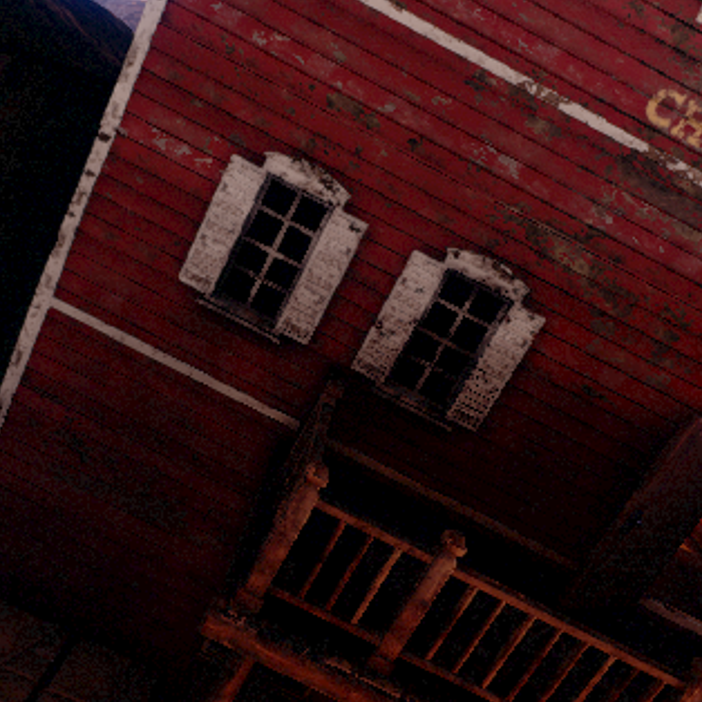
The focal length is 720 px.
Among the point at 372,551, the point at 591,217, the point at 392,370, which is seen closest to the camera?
the point at 372,551

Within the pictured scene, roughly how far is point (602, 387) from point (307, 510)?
4.19 metres

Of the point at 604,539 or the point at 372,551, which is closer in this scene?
the point at 372,551

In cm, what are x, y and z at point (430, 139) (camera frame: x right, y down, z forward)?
(73, -199, 697)

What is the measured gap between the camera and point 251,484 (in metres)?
7.89

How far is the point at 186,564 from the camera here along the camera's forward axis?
26.8ft

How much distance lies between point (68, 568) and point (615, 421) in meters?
6.42

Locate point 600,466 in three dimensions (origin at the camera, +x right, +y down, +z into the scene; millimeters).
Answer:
(2618, 1242, 7683)

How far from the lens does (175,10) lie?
679cm

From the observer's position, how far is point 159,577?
323 inches

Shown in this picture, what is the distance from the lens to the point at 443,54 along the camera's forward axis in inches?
268

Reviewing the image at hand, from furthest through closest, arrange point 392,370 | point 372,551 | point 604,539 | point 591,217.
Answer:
point 392,370 → point 591,217 → point 604,539 → point 372,551

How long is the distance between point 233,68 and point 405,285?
264 centimetres

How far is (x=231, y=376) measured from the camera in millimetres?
7607

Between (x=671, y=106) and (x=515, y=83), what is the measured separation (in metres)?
1.43

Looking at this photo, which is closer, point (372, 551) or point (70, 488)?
point (372, 551)

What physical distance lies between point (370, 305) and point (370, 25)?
259 centimetres

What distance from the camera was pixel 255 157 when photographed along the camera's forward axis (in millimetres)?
7073

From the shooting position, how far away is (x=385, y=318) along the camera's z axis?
24.1 feet

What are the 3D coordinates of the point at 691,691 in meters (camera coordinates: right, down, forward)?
(2.22, 2.24, 4.70)

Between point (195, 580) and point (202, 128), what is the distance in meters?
5.01

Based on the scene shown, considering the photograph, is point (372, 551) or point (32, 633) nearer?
point (372, 551)

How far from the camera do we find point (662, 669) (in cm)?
473
